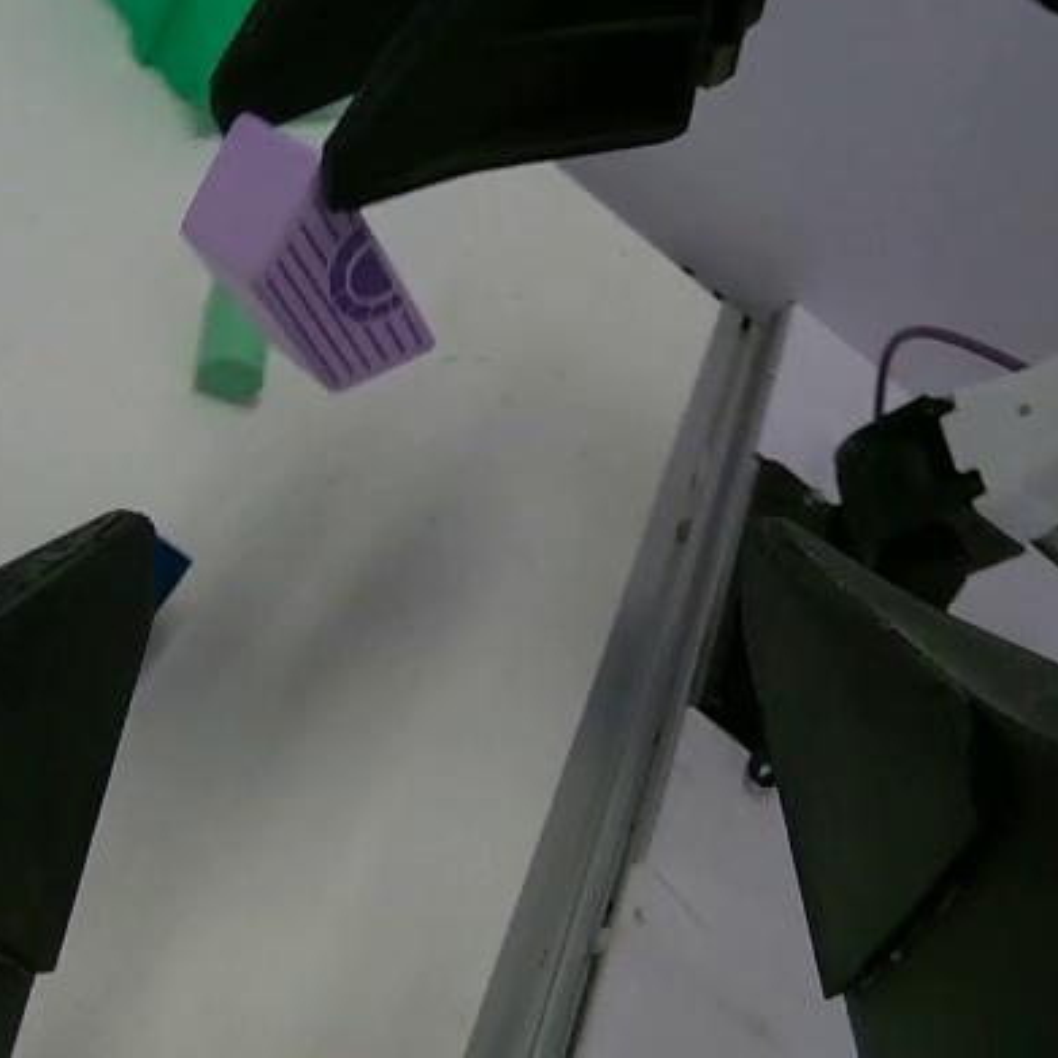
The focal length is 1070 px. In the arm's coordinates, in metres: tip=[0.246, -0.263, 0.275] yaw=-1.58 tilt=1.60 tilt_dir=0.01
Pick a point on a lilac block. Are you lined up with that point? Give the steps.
Lilac block: at (312, 274)
Spot straight below the gripper: (14, 961)
Offset right in the picture ≈ -0.018 m, ignoring height (the point only appears right of the landing spot because of the viewpoint)
Offset up in the picture ≈ 0.066 m
Picture right, in the arm's axes = (cos(yaw), sin(yaw)) = (cos(-1.58), sin(-1.58)) = (-0.009, -1.000)
Picture up, in the arm's axes = (-sin(yaw), cos(yaw)) = (1.000, -0.009)
Move = offset right × picture right + offset up × picture up = -0.018 × (-0.009, -1.000) + 0.066 × (1.000, -0.009) = (0.066, 0.017) m
Goal = tip + move = (0.246, -0.263) + (0.066, 0.017) = (0.312, -0.246) m
Distance to move = √(0.066² + 0.017²) = 0.068 m
Lined up (within 0.02 m)? 0.068 ≥ 0.02, so no
